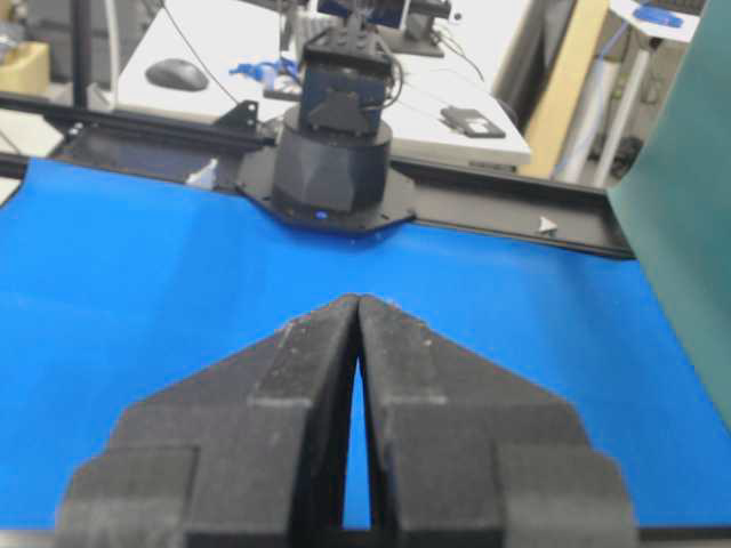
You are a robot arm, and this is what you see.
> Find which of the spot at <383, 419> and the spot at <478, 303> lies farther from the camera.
Farther: the spot at <478, 303>
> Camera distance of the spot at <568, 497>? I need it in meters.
About 0.078 m from the camera.
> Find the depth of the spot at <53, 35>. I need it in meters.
Maybe 3.055 m.
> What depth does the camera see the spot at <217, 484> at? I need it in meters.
The depth is 0.078 m.
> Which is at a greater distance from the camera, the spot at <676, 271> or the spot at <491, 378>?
The spot at <676, 271> lies farther out.
